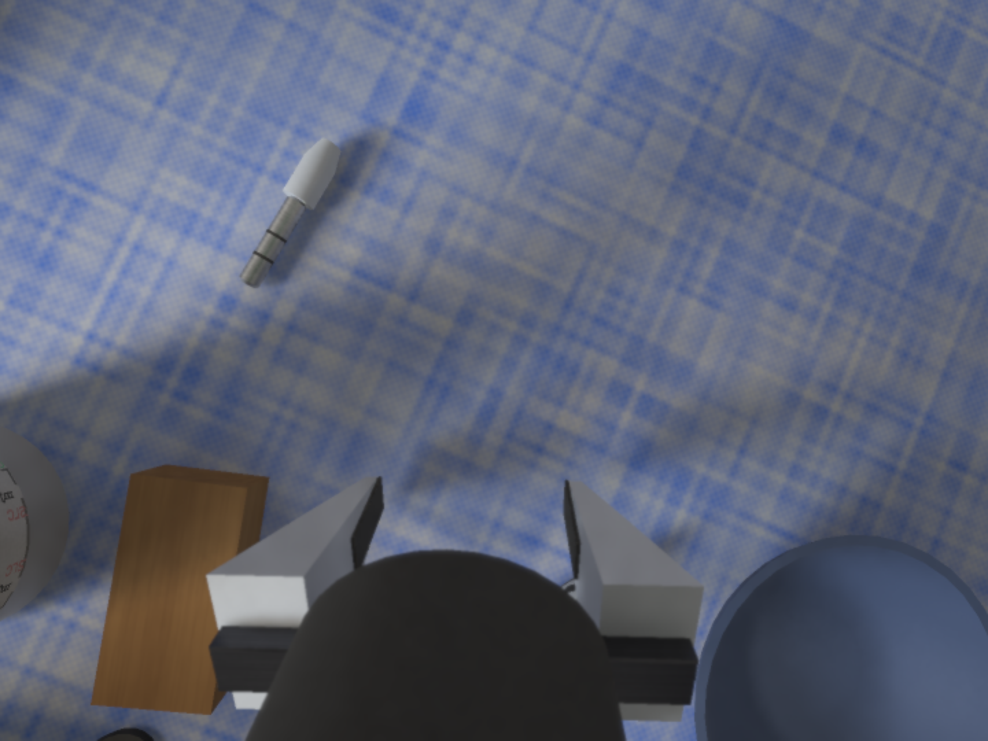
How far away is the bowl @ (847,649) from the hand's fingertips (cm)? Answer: 13.5
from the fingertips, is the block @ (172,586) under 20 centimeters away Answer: yes
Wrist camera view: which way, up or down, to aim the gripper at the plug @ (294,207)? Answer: up
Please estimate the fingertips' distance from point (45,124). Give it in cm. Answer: 17.1
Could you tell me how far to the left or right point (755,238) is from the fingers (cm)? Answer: 9.4 to the right
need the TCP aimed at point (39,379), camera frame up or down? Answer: up
